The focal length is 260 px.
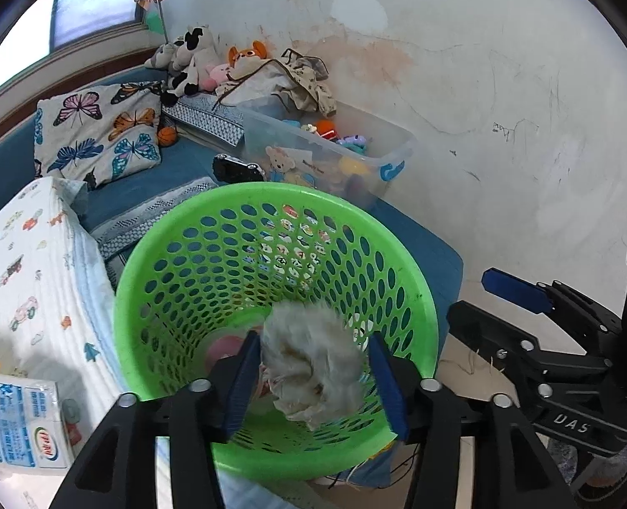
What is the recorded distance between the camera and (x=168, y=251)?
0.217 meters

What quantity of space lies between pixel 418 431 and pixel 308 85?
83.4cm

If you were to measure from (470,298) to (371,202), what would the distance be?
52.3 centimetres

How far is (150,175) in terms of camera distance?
74.6 centimetres

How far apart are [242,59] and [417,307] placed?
98.0 centimetres

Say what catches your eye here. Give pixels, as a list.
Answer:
- blue-and-white carton (17,426)
- printed blanket (34,287)

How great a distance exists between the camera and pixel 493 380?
840 millimetres

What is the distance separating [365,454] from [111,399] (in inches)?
6.93

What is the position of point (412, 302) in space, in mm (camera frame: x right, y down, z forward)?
(95, 45, 230)

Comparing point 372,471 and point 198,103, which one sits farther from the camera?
point 198,103

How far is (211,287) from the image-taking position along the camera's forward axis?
31.5 centimetres

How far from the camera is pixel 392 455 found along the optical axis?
0.372 m

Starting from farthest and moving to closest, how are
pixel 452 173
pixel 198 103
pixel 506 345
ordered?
1. pixel 198 103
2. pixel 452 173
3. pixel 506 345

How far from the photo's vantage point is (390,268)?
0.258 meters

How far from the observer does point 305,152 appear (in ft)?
1.892

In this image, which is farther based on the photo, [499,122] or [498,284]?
[499,122]

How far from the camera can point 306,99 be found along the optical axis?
711 mm

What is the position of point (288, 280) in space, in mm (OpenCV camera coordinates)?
(-35, 38, 367)
